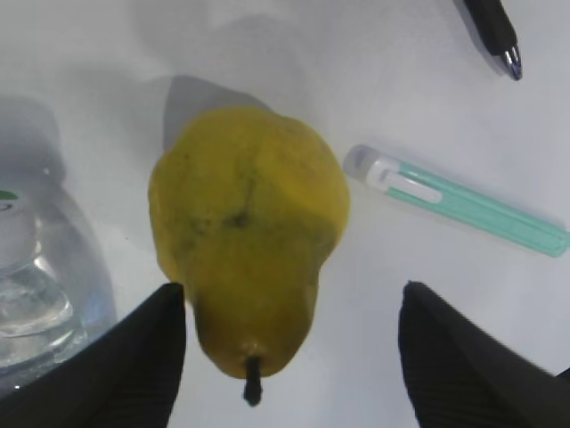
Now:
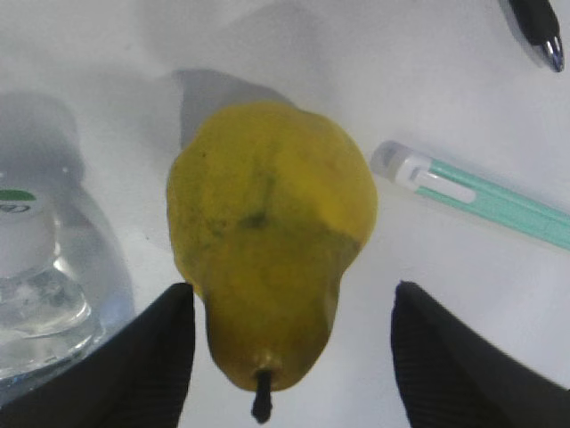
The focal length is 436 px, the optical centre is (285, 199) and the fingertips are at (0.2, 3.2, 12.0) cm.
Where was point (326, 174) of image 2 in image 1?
[303, 175]
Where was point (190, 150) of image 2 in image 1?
[173, 152]
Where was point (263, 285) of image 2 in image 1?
[247, 279]
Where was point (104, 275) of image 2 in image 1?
[85, 275]
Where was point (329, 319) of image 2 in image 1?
[310, 309]
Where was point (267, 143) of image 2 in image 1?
[247, 146]
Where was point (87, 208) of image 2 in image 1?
[67, 208]
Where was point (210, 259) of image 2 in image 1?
[195, 256]
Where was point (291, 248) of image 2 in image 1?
[272, 245]
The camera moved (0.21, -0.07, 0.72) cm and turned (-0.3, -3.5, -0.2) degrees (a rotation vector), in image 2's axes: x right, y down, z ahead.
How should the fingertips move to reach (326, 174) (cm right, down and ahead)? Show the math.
In image 1: (303, 175)
Lens distortion: small
Corrected for the turn = (303, 175) rotated by (0.3, 3.5, 0.2) degrees = (330, 173)
Shift in x = 330 - 326 = 4 px, too small to triangulate
Estimated depth ≈ 12.0 cm
Right of the camera = (x - centre x) * depth / focal length = (326 - 285) * 12.0 / 436 = 1.1 cm
Down from the camera = (y - centre y) * depth / focal length = (174 - 199) * 12.0 / 436 = -0.7 cm
From the fingertips = (right, down, depth) - fingertips = (1.1, -0.7, 12.0) - (0.2, 3.2, 12.0) = (0.9, -3.9, 0.0) cm
Between the fingers? no
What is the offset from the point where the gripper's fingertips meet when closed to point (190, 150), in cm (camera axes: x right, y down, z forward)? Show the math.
In image 1: (173, 152)
Lens distortion: small
Corrected for the turn = (173, 152) rotated by (0.3, 3.5, 0.2) degrees = (201, 150)
Shift in x = 201 - 190 = 11 px
Pixels from centre = 201 - 285 = -84 px
Depth = (focal length * move right - pixels from centre * move ahead) / shift = (436 * 0.21 - (-84) * 0.72) / 11 = (91.56 - (-60.48)) / 11 = 152.04 / 11 = 13.8 cm
Right of the camera = (x - centre x) * depth / focal length = (190 - 285) * 13.8 / 436 = -3.0 cm
Down from the camera = (y - centre y) * depth / focal length = (150 - 199) * 13.8 / 436 = -1.6 cm
From the fingertips = (right, down, depth) - fingertips = (-3.0, -1.6, 13.8) - (0.2, 3.2, 12.0) = (-3.2, -4.8, 1.8) cm
Between the fingers? no
